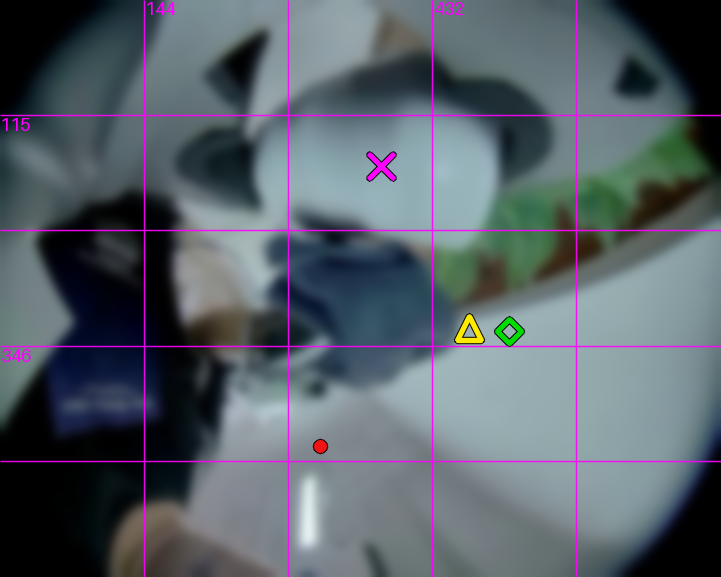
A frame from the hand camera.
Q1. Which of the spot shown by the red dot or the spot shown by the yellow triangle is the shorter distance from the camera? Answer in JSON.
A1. {"answer": "spot shown by the yellow triangle"}

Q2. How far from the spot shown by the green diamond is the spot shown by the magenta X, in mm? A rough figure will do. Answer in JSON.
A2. {"answer_mm": 365}

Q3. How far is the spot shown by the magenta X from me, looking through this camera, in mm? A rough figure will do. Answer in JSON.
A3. {"answer_mm": 39}

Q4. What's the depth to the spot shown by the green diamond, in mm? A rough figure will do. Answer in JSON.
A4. {"answer_mm": 246}

